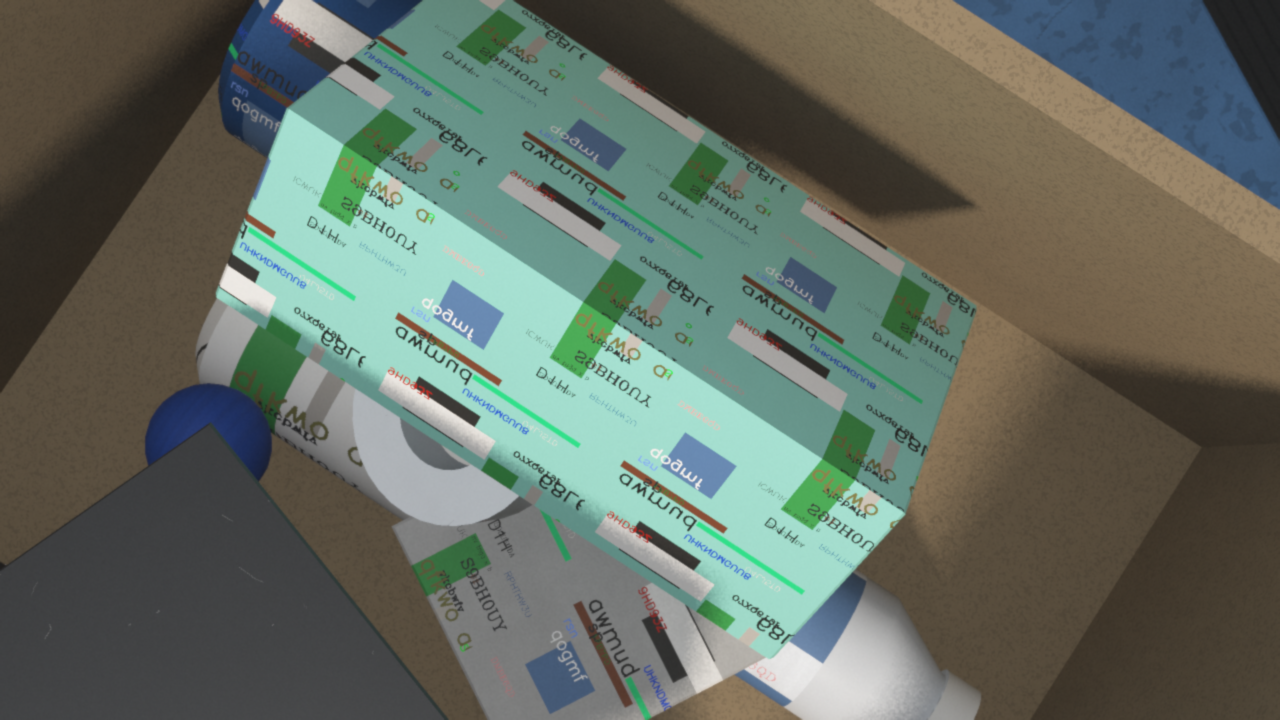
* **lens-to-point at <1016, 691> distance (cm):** 57.3
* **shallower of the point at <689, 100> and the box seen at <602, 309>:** box seen at <602, 309>
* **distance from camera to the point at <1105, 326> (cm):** 50.7
